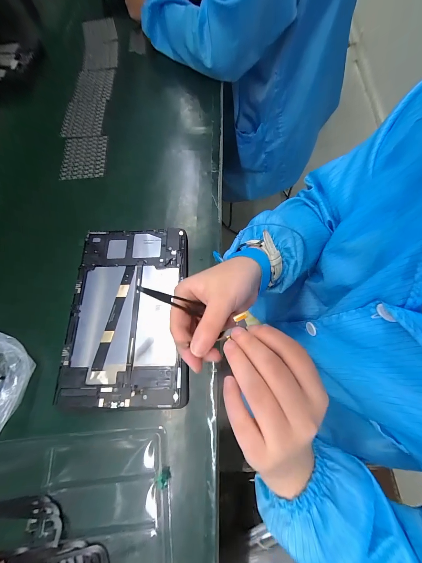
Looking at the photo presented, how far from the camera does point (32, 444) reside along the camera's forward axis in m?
0.282

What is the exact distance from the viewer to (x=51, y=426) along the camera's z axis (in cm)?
28.7

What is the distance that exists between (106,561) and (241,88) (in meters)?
0.813

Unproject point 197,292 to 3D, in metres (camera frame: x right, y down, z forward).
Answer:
(-0.012, 0.010, 0.212)

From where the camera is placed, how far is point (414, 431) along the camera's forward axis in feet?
0.683

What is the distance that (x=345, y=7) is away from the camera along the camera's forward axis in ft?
1.554

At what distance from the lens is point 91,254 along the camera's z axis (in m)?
0.352

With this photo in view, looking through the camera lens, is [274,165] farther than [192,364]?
Yes

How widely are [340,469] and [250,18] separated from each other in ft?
2.108

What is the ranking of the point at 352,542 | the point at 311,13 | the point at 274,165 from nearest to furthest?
the point at 352,542, the point at 311,13, the point at 274,165

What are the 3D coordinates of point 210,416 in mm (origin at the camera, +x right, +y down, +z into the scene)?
(-1, 161, 288)

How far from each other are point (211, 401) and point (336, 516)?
151mm

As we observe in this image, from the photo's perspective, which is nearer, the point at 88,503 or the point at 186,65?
the point at 88,503

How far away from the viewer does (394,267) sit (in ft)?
0.693

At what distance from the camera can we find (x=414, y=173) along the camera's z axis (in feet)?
0.638

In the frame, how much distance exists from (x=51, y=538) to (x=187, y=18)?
0.817m

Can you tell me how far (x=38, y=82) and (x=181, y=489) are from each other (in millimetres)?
821

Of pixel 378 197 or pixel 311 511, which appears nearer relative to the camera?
pixel 311 511

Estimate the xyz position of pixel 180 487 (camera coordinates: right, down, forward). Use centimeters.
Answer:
(-3.3, 22.5, 26.2)

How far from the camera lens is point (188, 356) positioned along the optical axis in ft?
0.612

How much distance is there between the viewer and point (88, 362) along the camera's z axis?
0.298 meters

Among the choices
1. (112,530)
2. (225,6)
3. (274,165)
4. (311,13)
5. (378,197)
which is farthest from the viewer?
(274,165)

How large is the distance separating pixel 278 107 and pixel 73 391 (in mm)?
731
